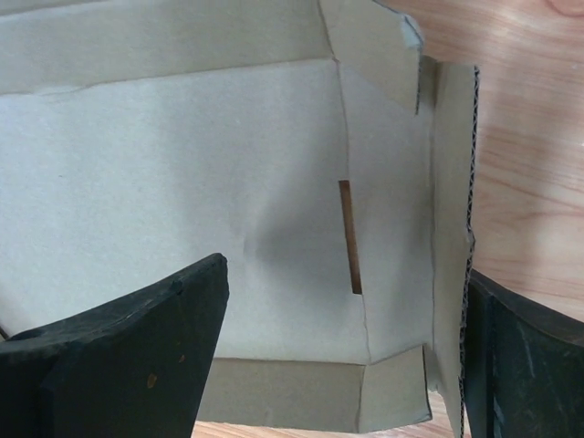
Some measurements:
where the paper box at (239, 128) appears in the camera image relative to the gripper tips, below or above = above
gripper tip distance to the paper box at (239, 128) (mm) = 63
